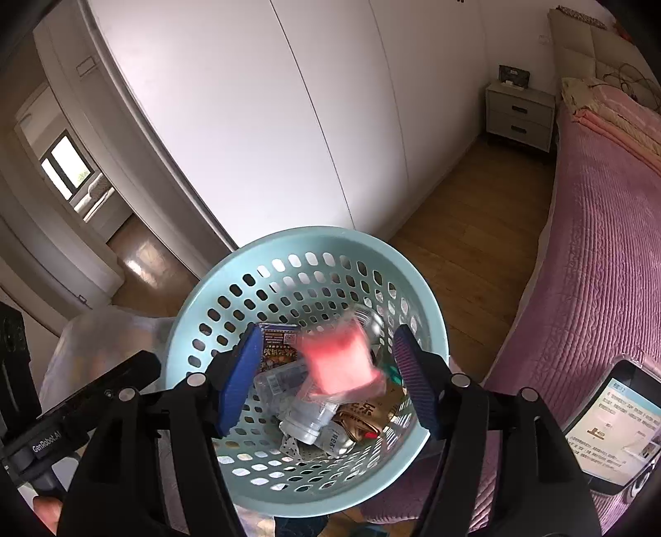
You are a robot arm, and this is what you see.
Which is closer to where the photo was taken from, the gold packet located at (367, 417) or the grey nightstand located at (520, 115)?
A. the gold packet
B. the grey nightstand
A
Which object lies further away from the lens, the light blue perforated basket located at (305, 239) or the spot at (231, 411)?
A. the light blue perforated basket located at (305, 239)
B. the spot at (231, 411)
A
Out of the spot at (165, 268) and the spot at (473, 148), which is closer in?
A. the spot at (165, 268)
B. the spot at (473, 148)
B
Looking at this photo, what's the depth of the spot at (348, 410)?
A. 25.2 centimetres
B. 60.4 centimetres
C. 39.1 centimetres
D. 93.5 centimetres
A
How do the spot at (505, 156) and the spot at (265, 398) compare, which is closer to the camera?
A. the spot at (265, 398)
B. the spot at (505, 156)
A
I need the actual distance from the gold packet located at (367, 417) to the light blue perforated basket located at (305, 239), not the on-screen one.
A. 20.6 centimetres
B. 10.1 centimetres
A
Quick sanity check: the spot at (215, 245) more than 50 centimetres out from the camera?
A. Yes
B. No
A
